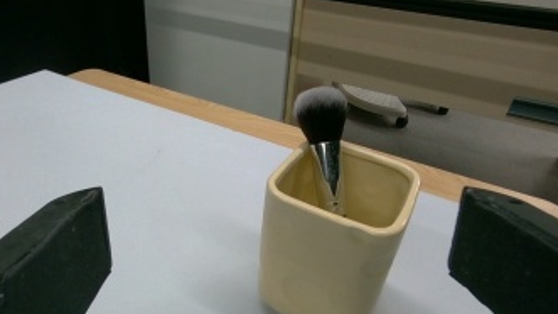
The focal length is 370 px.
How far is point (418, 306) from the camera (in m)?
0.28
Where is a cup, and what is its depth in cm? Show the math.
Position in the image: (338, 243)
Opposite edges: (265, 209), (391, 261)
Size in pixels = √((391 - 265)² + (261 - 209)²) = 136 px
True size ≈ 7.5 cm
Distance from the camera = focal length · true size / size in pixels = 370 · 7.5 / 136 = 20.4 cm
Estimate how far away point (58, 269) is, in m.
0.06
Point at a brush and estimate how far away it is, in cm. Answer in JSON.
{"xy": [324, 139], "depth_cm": 24.0}
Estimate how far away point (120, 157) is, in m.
0.43
